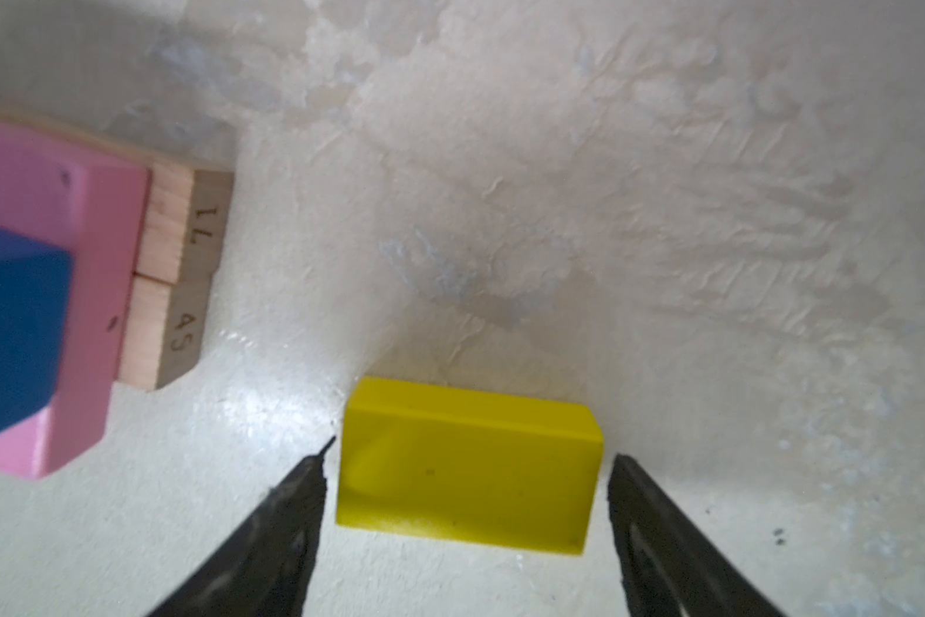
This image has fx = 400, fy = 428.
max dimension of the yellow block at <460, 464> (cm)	5.7
